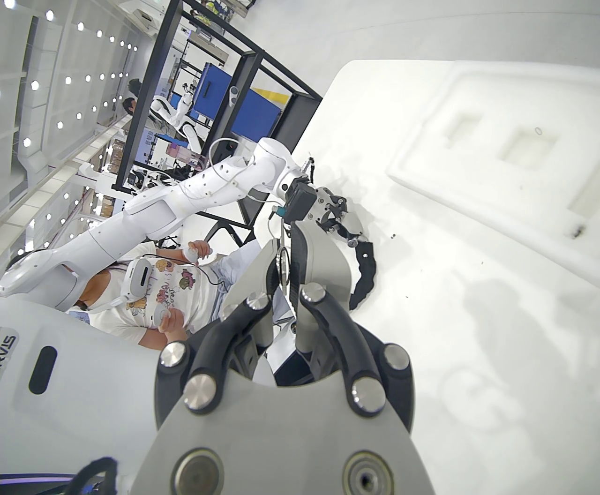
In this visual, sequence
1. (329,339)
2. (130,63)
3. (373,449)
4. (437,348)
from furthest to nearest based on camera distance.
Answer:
(130,63), (437,348), (329,339), (373,449)

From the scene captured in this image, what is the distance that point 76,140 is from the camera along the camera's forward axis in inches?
179.08

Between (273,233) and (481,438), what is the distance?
608 mm

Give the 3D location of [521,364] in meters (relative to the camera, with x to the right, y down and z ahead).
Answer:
(0.261, 0.145, 0.231)

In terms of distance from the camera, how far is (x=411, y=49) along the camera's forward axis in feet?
3.90

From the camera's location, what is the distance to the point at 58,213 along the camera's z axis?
434.4cm

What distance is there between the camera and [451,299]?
305 millimetres

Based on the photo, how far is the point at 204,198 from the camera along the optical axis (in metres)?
0.49

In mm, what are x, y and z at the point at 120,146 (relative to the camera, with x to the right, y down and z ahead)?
(-3935, -2067, 4898)

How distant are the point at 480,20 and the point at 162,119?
2.95m

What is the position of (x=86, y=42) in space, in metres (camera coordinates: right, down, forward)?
(-3.863, -3.635, 3.697)

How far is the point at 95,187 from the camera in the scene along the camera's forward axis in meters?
4.35

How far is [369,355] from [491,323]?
309 millimetres

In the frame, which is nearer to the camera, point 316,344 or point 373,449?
point 373,449

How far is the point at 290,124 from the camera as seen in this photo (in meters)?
1.21

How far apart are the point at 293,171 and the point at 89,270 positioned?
0.52 meters

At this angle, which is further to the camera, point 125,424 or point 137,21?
point 137,21

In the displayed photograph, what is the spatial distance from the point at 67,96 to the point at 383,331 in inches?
249.70

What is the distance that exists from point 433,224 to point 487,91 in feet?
0.66

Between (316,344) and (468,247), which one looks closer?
(316,344)

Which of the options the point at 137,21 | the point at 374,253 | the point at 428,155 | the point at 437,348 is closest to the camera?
the point at 437,348

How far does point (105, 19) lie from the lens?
3822 millimetres

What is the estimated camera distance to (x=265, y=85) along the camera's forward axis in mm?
2643
